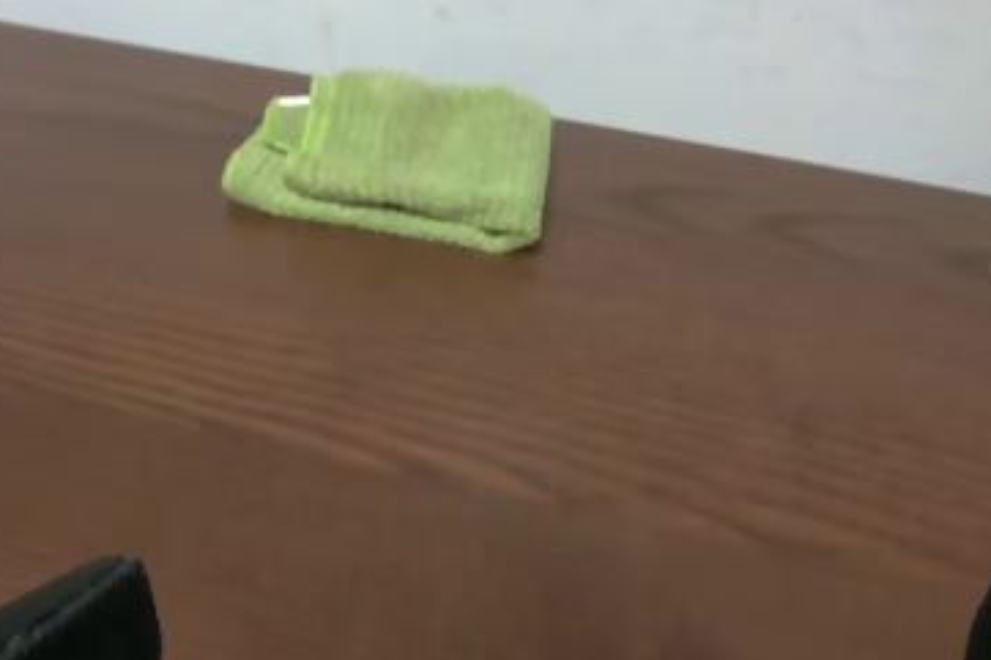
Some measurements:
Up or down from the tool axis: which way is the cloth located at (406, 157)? Down.
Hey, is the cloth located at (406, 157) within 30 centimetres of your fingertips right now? Nope.
